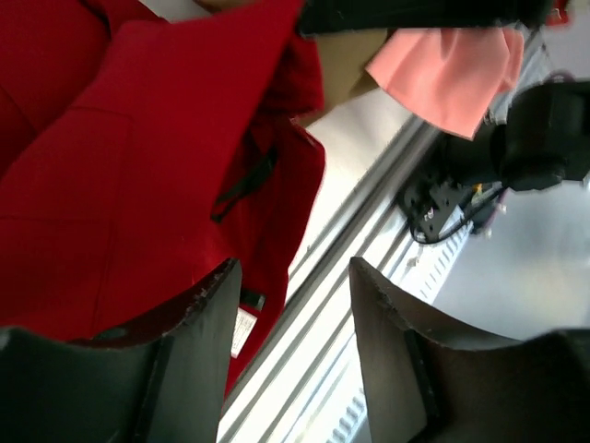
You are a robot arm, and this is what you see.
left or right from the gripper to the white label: Left
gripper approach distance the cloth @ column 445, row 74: 0.158 m
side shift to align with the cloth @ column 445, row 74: Right 0.107 m
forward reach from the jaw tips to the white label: 0.034 m
